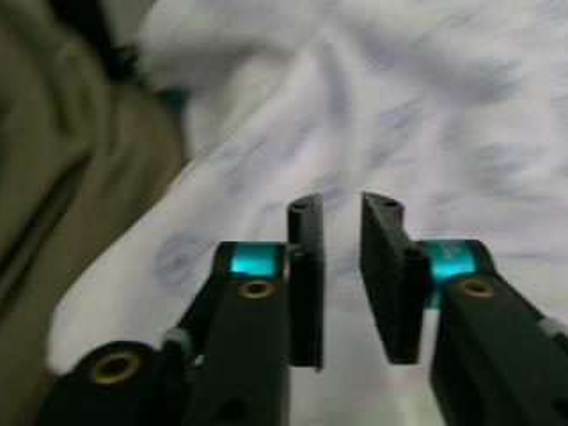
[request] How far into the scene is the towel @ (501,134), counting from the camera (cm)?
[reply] Looks like 19.0 centimetres.
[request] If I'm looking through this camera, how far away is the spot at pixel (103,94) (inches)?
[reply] It's 11.3 inches away.
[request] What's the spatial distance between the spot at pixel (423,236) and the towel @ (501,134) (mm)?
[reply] Approximately 76 millimetres.
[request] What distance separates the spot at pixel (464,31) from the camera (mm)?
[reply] 245 millimetres, roughly.
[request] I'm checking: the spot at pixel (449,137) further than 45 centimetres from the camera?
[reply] No
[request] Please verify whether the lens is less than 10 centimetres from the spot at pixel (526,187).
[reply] No
